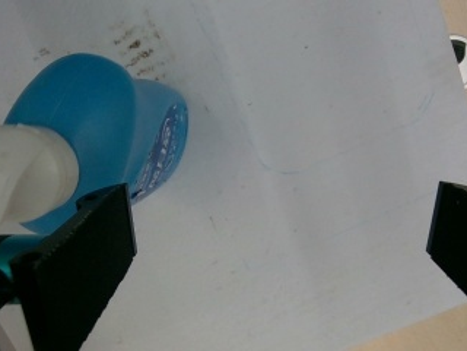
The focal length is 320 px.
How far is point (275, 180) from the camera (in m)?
0.300
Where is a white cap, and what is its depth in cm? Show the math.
Pixel: (19, 177)
Edge pixels: (5, 125), (24, 221)
Apparent size = √((24 − 5)² + (221 − 125)²) = 98 px
True size ≈ 3.4 cm
Depth = focal length × true size / apparent size = 320 × 3.4 / 98 = 11.1 cm
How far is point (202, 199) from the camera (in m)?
0.301
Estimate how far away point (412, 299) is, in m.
0.321
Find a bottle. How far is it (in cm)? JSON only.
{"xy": [91, 135], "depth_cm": 13.2}
